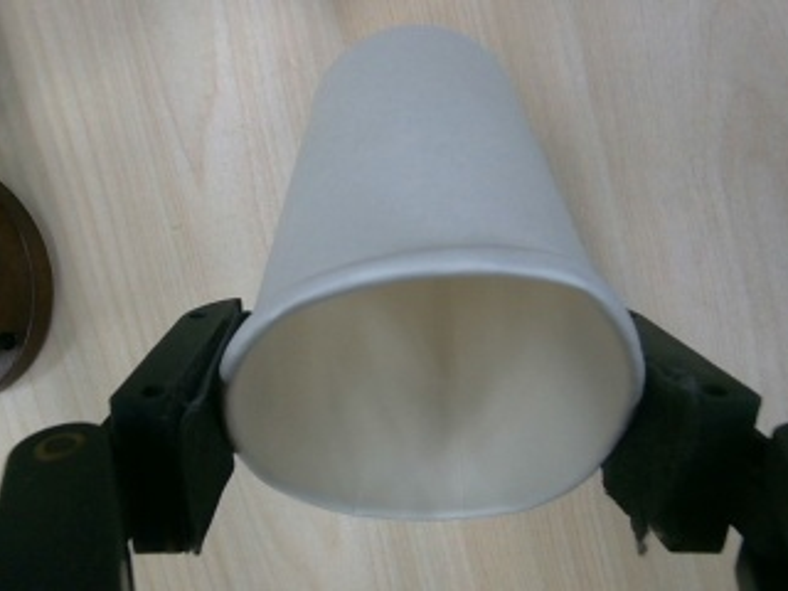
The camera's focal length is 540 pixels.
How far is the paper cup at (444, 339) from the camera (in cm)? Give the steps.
Actual size ≈ 7.1 cm
Edge pixels: (383, 516), (523, 114)
Size in pixels = √((523 − 383)² + (516 − 114)²) = 426 px
Distance from the camera = focal length × actual size ÷ size in pixels = 540 × 7.1 ÷ 426 = 9.0 cm
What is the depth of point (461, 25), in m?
0.19
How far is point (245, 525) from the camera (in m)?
0.22
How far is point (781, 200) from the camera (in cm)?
17.8
